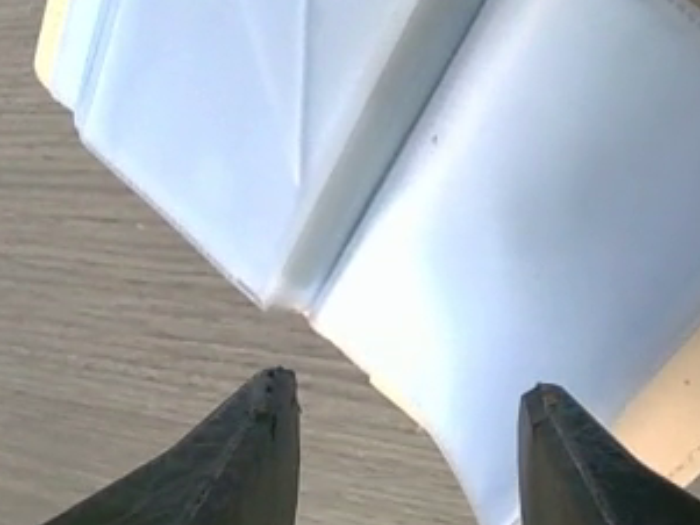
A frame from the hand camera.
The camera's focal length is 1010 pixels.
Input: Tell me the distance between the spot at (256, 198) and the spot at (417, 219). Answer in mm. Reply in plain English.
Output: The real-world distance between the spot at (256, 198) and the spot at (417, 219) is approximately 33 mm.
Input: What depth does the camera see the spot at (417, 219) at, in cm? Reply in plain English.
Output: The z-distance from the camera to the spot at (417, 219) is 18.2 cm.
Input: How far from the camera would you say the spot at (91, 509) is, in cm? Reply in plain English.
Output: The camera sees the spot at (91, 509) at a depth of 9.7 cm.
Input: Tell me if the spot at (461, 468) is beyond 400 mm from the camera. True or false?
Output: false
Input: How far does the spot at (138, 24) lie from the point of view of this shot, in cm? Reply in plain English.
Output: The depth of the spot at (138, 24) is 19.6 cm.
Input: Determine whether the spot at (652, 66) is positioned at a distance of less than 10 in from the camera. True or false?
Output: true
